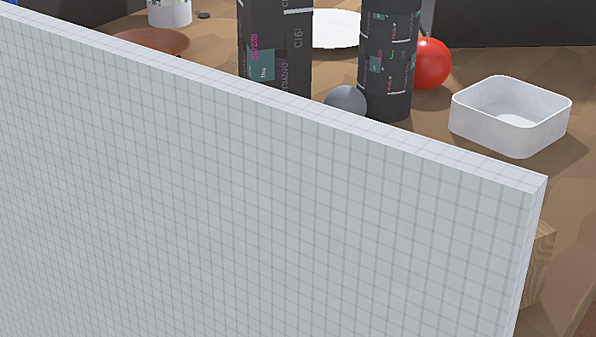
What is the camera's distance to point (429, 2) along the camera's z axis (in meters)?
1.404

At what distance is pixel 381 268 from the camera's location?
42.8 centimetres

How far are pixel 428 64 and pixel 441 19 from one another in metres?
0.183

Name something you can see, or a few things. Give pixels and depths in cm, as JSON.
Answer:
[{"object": "laptop", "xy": [537, 10], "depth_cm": 121.6}, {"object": "tray", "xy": [512, 109], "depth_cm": 105.3}, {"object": "box", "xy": [276, 31], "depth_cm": 88.5}]

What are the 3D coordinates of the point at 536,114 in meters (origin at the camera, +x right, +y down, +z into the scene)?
(0.324, -0.073, 1.034)

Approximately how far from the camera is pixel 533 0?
1205 mm

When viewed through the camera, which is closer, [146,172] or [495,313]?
[495,313]

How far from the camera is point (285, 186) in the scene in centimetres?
44.5

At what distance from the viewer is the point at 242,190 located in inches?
18.47

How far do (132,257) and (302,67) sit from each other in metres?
0.413

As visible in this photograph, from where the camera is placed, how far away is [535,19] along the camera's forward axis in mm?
1226

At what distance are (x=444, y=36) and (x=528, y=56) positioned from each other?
0.451ft

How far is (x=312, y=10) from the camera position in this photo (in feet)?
2.906

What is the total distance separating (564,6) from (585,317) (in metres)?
0.917

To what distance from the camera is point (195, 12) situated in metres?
1.371

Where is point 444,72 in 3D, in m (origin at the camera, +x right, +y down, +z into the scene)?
(0.206, -0.135, 1.075)
